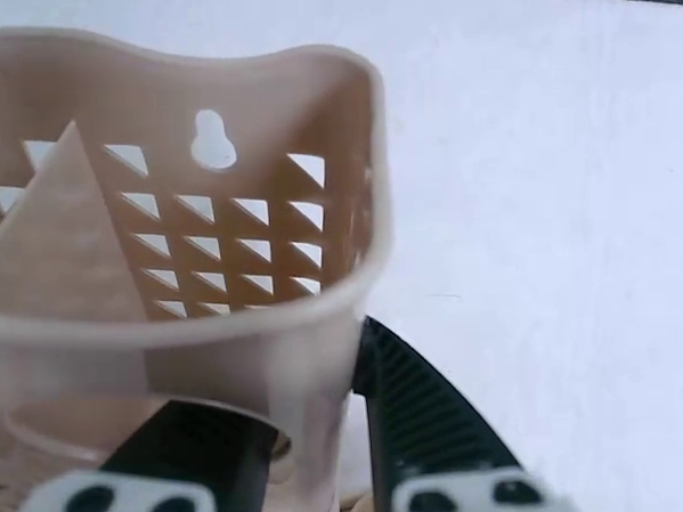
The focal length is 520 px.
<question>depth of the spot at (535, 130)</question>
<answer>241 millimeters.</answer>
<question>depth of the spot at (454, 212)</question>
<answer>238 millimeters.</answer>
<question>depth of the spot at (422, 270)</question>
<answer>235 millimeters.</answer>
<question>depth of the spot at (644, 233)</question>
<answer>236 millimeters.</answer>
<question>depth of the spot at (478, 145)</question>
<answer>241 millimeters.</answer>
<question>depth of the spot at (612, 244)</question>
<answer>236 millimeters.</answer>
